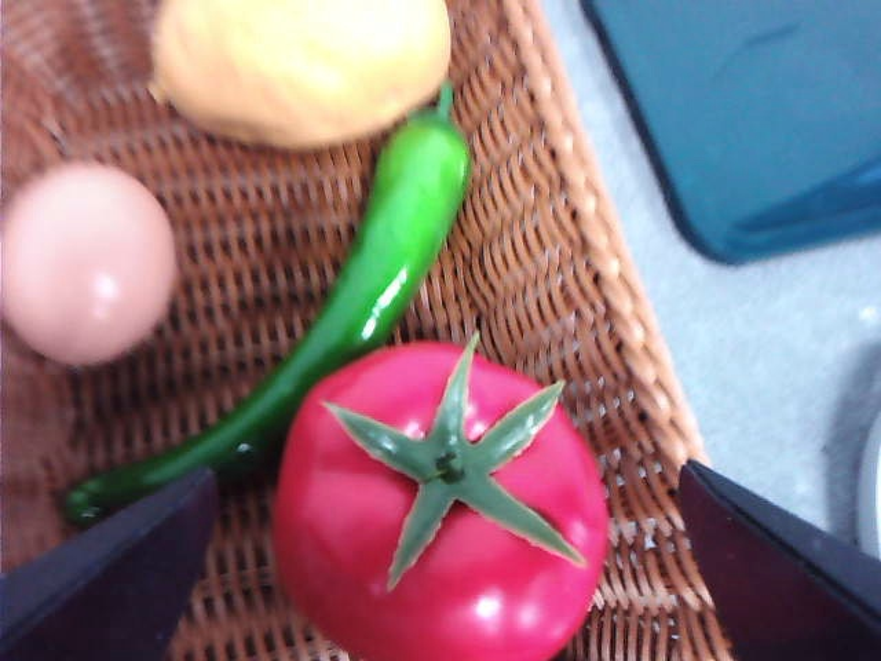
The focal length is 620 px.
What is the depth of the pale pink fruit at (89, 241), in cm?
17.2
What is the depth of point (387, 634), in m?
0.13
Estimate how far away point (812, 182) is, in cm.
28.6
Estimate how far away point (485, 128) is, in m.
0.22
